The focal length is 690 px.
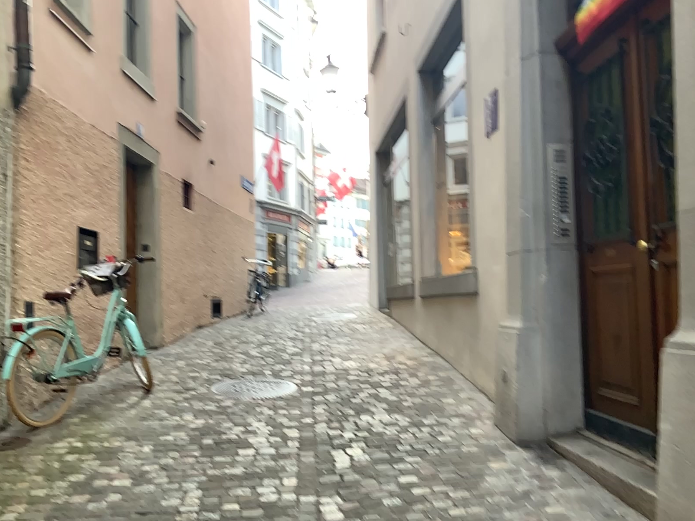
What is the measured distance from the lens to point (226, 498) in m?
3.33

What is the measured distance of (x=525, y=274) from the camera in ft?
13.6

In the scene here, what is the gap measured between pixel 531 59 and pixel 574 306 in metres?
1.50

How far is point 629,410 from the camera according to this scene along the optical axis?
3.62 metres

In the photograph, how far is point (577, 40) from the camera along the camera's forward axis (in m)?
3.89

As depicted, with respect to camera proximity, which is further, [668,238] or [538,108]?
[538,108]

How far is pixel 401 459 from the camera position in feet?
12.6

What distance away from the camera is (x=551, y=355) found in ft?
13.2

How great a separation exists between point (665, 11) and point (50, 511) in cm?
371

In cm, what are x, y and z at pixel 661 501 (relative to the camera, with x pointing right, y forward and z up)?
(112, 243, -86)

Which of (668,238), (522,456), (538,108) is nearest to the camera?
(668,238)

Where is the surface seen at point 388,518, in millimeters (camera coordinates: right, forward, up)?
(183, 3052, -1143)

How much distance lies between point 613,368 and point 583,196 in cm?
100

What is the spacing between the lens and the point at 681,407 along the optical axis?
7.74 feet

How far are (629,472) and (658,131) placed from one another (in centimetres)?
163

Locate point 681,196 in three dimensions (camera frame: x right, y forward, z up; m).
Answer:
(1.28, 2.64, 0.25)

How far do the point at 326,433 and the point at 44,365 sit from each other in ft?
6.20

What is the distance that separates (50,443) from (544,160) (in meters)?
3.42

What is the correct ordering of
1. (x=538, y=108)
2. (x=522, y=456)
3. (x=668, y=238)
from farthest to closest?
1. (x=538, y=108)
2. (x=522, y=456)
3. (x=668, y=238)

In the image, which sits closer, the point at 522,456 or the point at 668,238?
the point at 668,238

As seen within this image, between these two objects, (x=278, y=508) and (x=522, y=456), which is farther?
(x=522, y=456)

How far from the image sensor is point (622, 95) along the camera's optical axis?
3.62 m

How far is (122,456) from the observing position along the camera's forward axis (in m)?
3.96
